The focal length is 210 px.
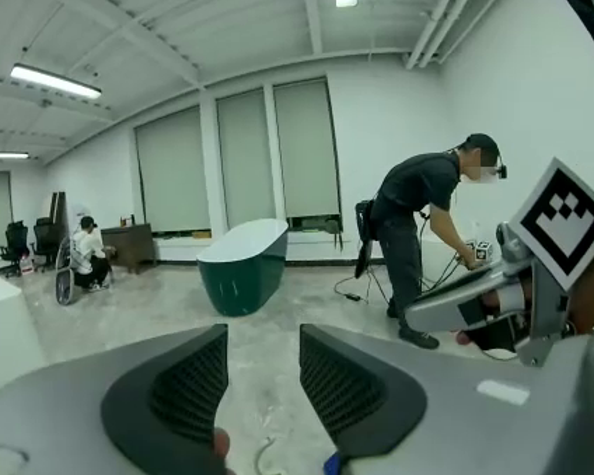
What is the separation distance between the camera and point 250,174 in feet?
9.141

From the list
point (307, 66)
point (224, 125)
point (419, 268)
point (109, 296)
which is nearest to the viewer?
point (419, 268)

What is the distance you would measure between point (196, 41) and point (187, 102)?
101.9cm

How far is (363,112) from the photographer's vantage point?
2400mm

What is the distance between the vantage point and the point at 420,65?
2.106 metres

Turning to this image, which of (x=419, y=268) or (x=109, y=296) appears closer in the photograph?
(x=419, y=268)

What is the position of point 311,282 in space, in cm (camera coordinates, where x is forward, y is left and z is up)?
(223.0, -16.1, -47.7)

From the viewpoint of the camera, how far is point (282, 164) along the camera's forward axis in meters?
2.733

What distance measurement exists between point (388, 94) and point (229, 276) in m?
2.838

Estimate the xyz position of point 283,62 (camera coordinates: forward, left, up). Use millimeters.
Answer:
(2176, 106, 2211)

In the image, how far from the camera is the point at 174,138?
269.4 centimetres

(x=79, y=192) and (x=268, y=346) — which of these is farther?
(x=79, y=192)

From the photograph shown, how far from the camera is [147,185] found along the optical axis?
2.877 meters

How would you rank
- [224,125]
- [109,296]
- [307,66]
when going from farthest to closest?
1. [224,125]
2. [307,66]
3. [109,296]

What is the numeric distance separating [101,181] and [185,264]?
7.495 feet

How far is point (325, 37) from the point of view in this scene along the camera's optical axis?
79.69 inches

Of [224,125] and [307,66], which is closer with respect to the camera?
[307,66]

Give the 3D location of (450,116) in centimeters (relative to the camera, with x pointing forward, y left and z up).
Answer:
(226.7, -207.0, 153.8)

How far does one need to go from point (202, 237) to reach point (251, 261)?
68.98 inches

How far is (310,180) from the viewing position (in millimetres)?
2753

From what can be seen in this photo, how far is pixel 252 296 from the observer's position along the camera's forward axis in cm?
163.5

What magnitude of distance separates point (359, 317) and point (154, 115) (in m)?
3.790

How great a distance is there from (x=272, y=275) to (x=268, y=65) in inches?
100.13
